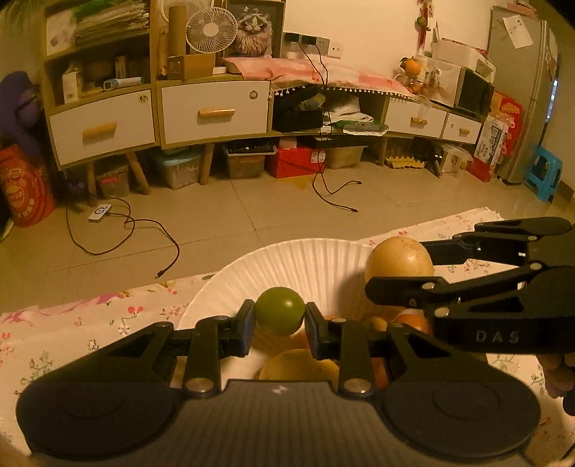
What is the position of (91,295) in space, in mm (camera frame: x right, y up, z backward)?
(-478, -127, -550)

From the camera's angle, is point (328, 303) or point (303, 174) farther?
point (303, 174)

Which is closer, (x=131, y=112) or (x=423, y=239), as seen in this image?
(x=423, y=239)

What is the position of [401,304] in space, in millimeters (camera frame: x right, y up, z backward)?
(68, -33, -135)

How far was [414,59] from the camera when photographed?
1052mm

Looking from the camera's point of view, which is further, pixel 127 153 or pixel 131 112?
pixel 127 153

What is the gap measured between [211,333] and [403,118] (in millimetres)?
1294

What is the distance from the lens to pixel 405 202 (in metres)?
1.019

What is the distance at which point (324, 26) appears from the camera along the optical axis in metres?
0.902

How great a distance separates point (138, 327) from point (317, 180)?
0.981 meters

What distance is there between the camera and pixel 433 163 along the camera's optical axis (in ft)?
4.249

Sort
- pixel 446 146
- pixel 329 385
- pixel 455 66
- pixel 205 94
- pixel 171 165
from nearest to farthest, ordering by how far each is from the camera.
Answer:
pixel 329 385 → pixel 205 94 → pixel 171 165 → pixel 455 66 → pixel 446 146

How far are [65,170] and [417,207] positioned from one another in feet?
4.527

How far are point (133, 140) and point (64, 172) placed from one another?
31.6 centimetres

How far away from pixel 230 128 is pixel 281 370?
0.864 m

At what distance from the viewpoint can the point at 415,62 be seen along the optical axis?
1.049 m

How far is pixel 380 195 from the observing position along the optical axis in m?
1.033

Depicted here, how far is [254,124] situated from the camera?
0.859 meters

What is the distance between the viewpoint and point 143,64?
25.43 inches

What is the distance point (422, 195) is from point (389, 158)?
0.291 metres

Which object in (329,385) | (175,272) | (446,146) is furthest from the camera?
(446,146)

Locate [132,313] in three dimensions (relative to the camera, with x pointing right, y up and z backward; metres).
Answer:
(-0.119, -0.055, -0.189)

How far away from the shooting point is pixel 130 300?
0.651 feet
